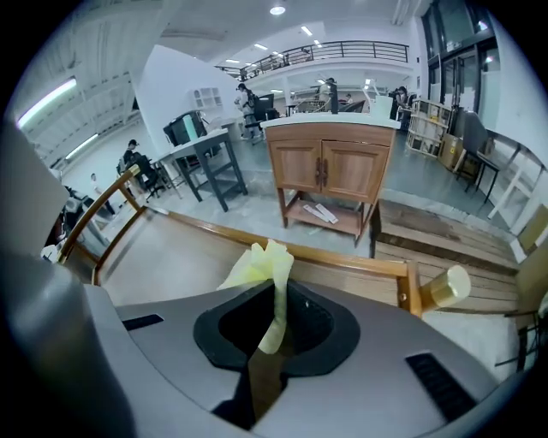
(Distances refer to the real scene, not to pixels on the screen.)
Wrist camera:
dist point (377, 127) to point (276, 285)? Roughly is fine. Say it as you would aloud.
fifty-seven centimetres

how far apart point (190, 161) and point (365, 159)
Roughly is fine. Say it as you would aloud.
two hundred fifty-nine centimetres

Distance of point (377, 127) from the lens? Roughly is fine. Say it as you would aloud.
thirty-four centimetres

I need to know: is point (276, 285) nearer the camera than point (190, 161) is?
yes

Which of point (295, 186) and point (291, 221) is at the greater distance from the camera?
point (291, 221)

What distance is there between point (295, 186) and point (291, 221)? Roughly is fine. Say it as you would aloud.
forty-four centimetres

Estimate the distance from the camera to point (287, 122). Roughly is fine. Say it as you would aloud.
fifty centimetres

